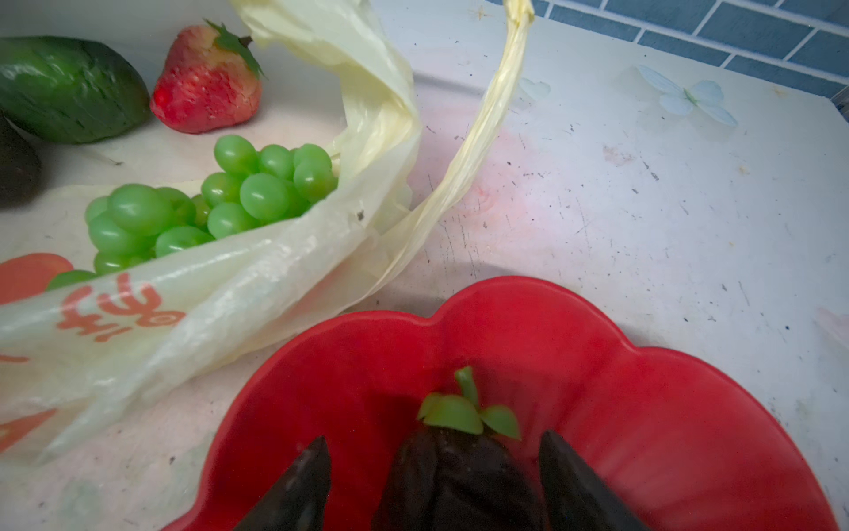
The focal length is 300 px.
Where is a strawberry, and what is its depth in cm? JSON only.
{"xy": [207, 83], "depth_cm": 18.8}
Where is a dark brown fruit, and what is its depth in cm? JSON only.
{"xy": [454, 474], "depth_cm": 9.7}
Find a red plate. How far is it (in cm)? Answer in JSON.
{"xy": [644, 414], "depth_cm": 13.4}
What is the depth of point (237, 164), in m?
0.149
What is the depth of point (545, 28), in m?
0.359
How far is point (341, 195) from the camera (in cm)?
9.1
